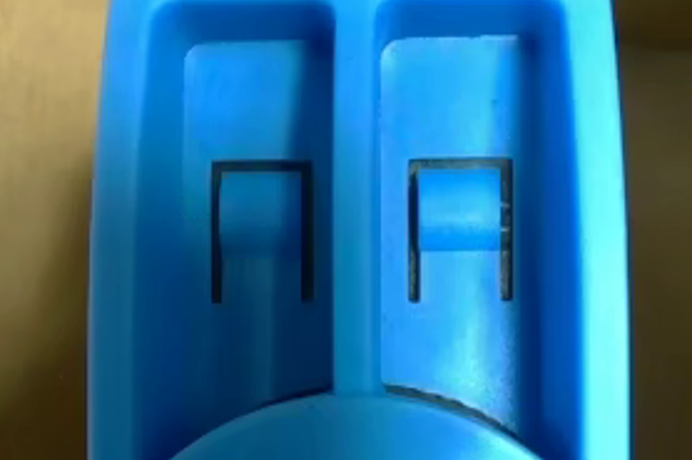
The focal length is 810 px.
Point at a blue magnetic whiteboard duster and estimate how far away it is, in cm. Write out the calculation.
Location: (359, 386)
Opposite edges: (90, 375), (626, 375)
Apparent span = 626 - 90 = 536 px
Physical span ≈ 4.9 cm
Distance = focal length · physical span / apparent span = 810 · 4.9 / 536 = 7.4 cm
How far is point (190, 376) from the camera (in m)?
0.082
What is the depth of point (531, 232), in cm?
8.0
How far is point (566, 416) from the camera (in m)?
0.074
